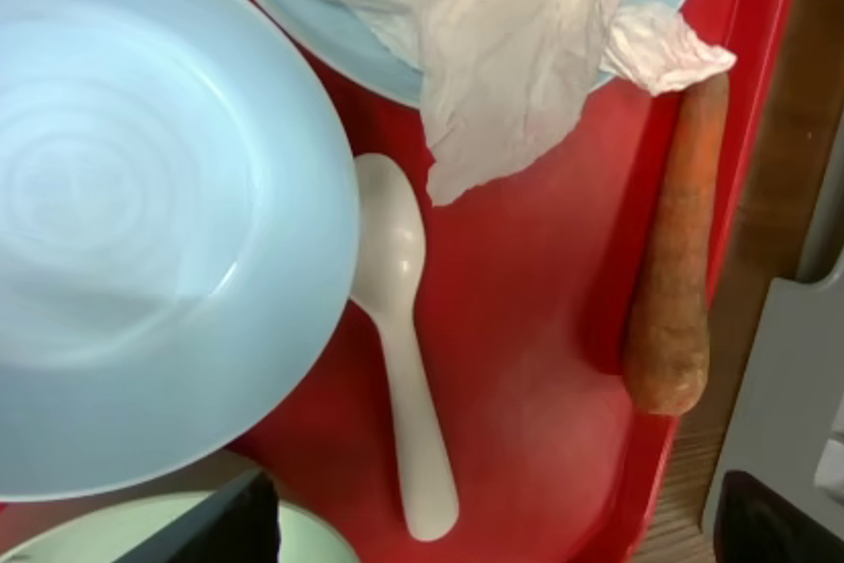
Question: According to the camera on the gripper, do we move up or down to point at the pale blue bowl at <104, 180>?
Answer: Up.

Question: lateral offset of the pale blue bowl at <104, 180> from the end effector's fingertips. A rough figure will do.
Answer: 10cm left.

Question: How far is the fingertip position from the red tray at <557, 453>? A rough figure will do.
Answer: 21cm.

Question: Robot, how far forward along the gripper's axis is the pale blue bowl at <104, 180> from your fingertips? A rough figure will do.
Answer: 9cm.

